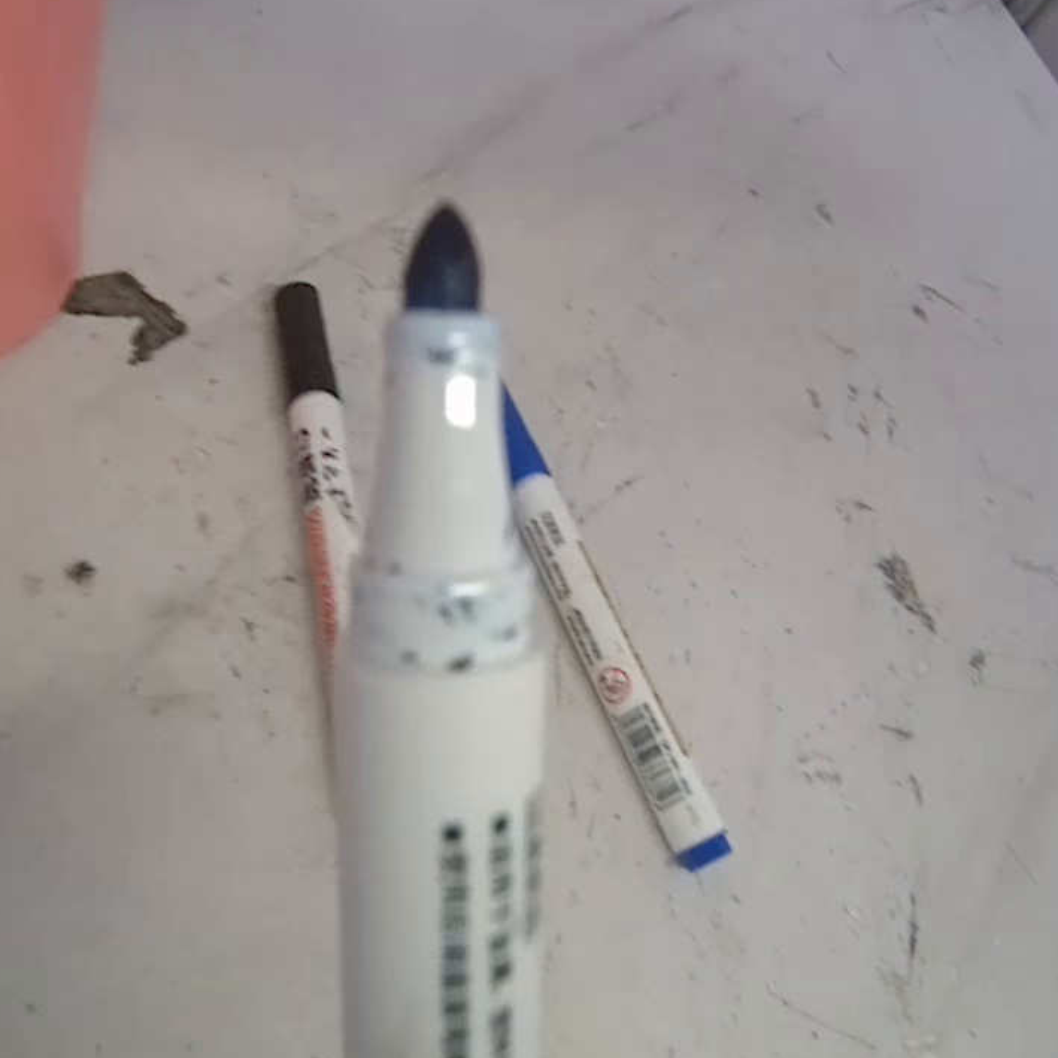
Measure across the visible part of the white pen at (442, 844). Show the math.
Real size ≈ 1.2 cm
Endpoints: (340, 844), (539, 844)
Size in pixels = 539 − 340 = 199 px
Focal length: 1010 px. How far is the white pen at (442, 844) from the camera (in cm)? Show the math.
Distance = focal length × real size / size in pixels = 1010 × 1.2 / 199 = 6.1 cm
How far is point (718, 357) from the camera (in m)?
0.350
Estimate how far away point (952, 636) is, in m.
0.332
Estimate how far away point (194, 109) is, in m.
0.304
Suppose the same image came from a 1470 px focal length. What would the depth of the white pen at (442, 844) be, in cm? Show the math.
Distance = focal length × real size / size in pixels = 1470 × 1.2 / 199 = 8.9 cm
